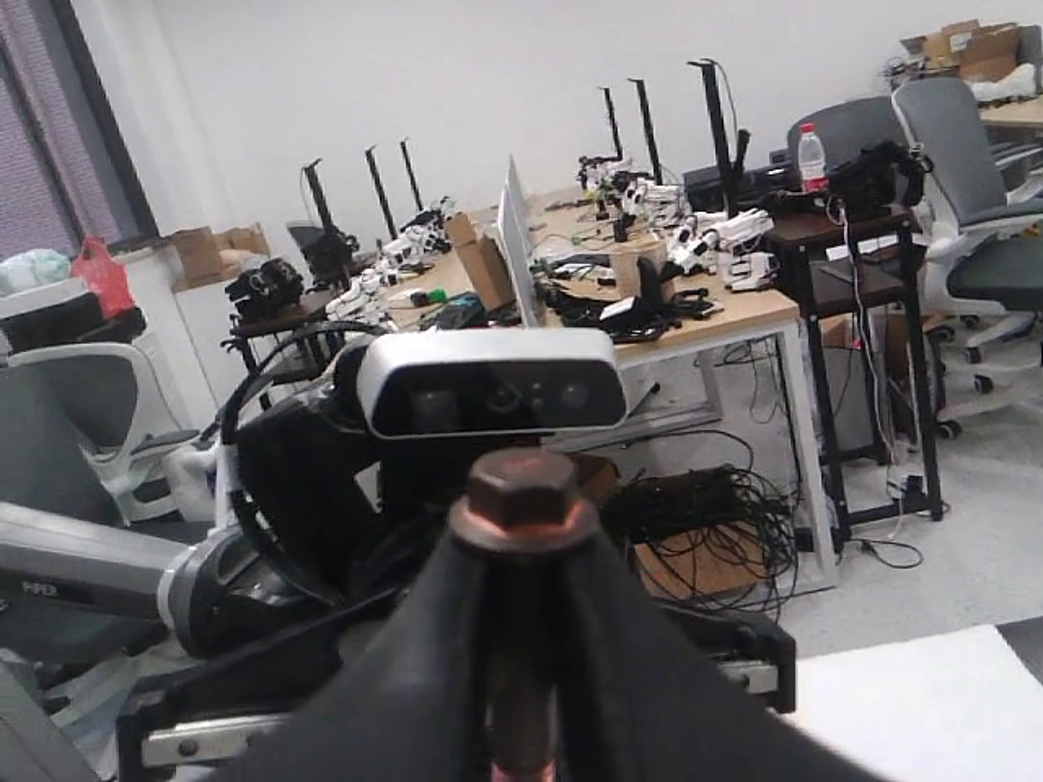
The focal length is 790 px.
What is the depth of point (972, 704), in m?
0.681
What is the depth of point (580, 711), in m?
0.090
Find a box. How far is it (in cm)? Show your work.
Pixel: (479, 256)
Edges: (473, 241), (502, 305)
Size in the image = √((502 − 473)² + (305 − 241)²) = 70 px
Actual size ≈ 20.1 cm
Depth = focal length × actual size / size in the image = 790 × 20.1 / 70 = 226.8 cm
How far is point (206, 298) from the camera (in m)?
4.268
